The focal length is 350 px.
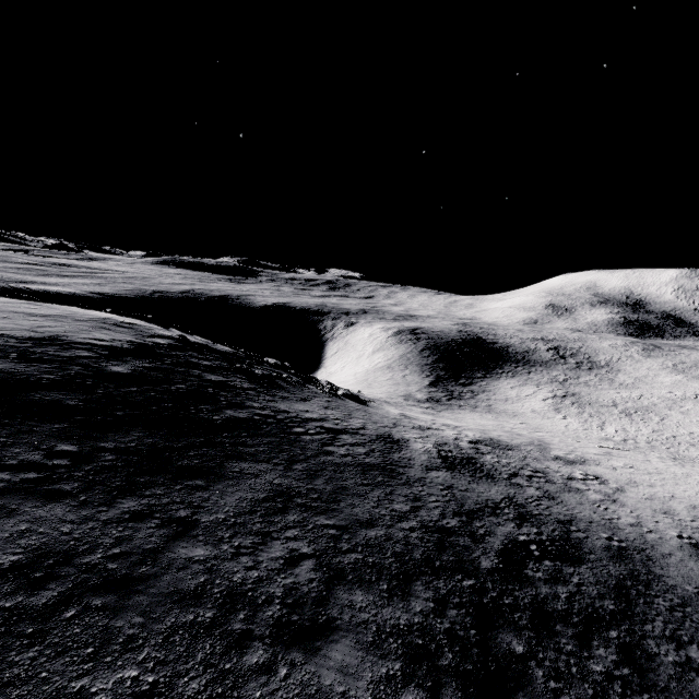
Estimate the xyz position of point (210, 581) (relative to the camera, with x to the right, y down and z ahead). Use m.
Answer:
(-3.22, 5.36, 8.08)

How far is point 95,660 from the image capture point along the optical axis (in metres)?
6.05

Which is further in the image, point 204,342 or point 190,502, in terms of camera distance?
point 204,342

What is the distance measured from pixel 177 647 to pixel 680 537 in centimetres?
2105

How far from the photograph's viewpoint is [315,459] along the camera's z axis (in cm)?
1473

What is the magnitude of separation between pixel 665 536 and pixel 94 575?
21968mm

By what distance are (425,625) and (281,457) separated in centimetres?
752

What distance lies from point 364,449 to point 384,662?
9.86 m

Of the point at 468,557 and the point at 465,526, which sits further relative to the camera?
the point at 465,526

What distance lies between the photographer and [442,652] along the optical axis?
8172 millimetres

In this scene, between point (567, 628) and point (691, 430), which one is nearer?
point (567, 628)

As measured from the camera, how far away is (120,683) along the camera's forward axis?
19.2ft

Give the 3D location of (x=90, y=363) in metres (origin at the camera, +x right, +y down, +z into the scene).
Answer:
(-12.27, 0.65, 16.53)

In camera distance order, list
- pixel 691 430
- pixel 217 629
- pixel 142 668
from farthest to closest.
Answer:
1. pixel 691 430
2. pixel 217 629
3. pixel 142 668

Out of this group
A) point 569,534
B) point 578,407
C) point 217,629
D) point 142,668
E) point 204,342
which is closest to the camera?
point 142,668

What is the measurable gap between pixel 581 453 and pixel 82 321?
121ft

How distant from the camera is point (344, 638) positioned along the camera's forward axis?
306 inches

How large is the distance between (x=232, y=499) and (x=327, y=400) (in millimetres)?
13496

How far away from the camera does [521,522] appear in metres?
14.7

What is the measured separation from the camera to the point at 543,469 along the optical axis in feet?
70.9

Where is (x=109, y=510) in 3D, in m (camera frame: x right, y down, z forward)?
(-6.22, 4.18, 9.06)

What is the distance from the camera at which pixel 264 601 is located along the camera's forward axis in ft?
26.3

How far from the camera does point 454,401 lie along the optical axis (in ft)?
181
